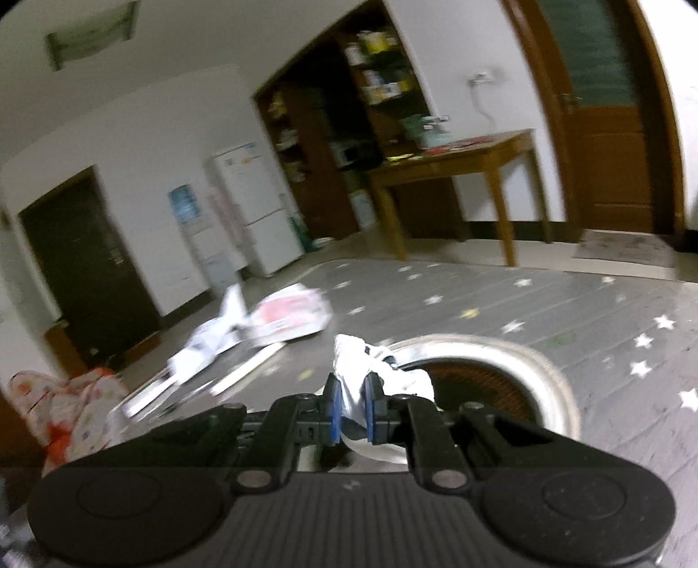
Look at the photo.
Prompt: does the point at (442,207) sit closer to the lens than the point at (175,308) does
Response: Yes

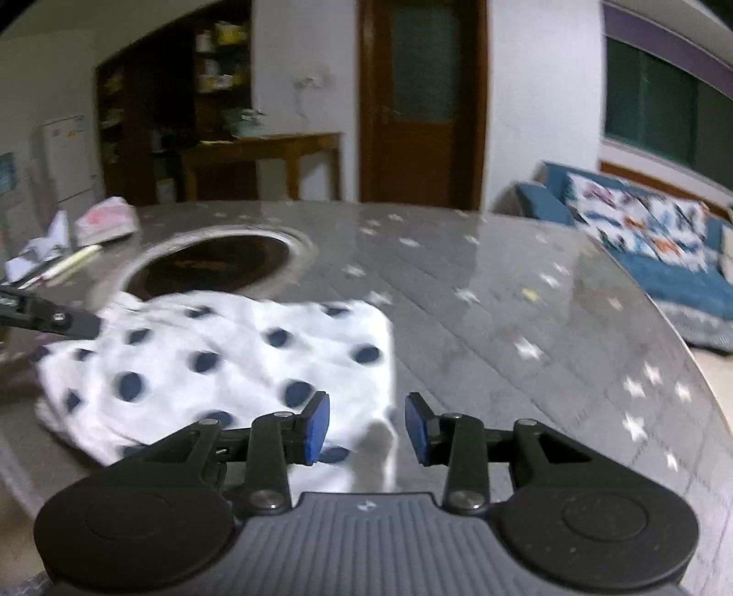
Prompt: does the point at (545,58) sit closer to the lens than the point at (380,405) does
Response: No

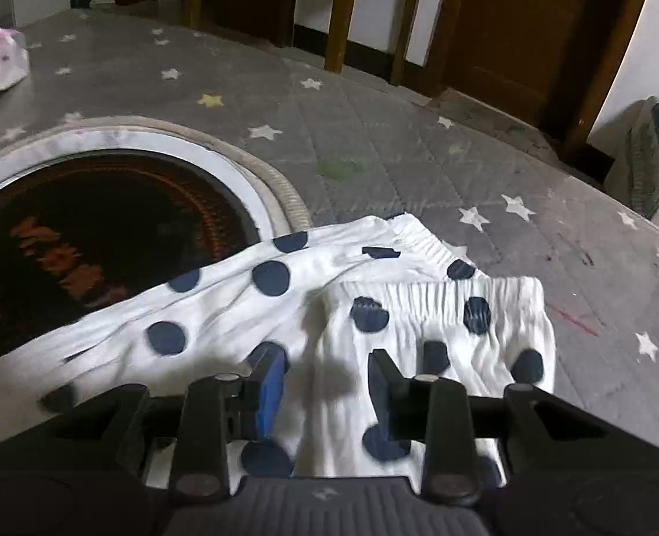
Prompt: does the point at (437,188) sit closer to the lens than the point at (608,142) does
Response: Yes

